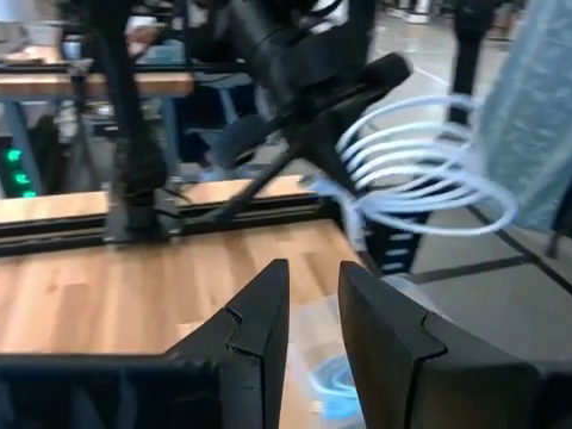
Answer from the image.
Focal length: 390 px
Operator: Is pixel x=132, y=315 more remote from the camera than pixel x=216, y=240? (yes/no)
Robot: no
Operator: What's the 3D distance pixel x=0, y=310 to pixel x=132, y=315? (Unit: mm) Digits only.
Robot: 188
Operator: How far is pixel x=569, y=315 from me, looking through this camera? (Unit: mm) Digits only.
Robot: 1981
Operator: Which of pixel x=179, y=204 or pixel x=421, y=267 is the shorter distance from the camera?
Robot: pixel x=179, y=204
Operator: Can you tell how far pixel x=555, y=321 is from the camera? (Unit: mm) Digits only.
Robot: 1934
Operator: What depth would a depth sensor at the camera report for pixel x=0, y=310? (Unit: mm) Digits only.
Robot: 544
Operator: How far off is pixel x=421, y=267 from pixel x=216, y=240? (Unit: mm) Digits only.
Robot: 1780
Operator: So how far is pixel x=179, y=204 from pixel x=569, y=315? (Unit: mm) Digits only.
Robot: 2139
